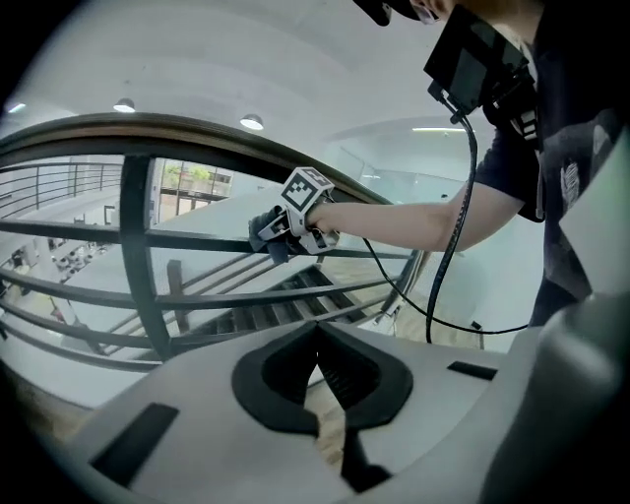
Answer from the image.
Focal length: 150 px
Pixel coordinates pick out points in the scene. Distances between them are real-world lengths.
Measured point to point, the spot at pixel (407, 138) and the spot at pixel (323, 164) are 4.00m apart.
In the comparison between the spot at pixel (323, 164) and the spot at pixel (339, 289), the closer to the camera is the spot at pixel (323, 164).
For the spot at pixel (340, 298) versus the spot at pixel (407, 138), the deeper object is the spot at pixel (407, 138).
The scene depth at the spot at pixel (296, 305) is 1.76m.
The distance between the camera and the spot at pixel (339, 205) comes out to 0.27m.
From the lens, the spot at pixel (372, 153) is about 3.33m away.
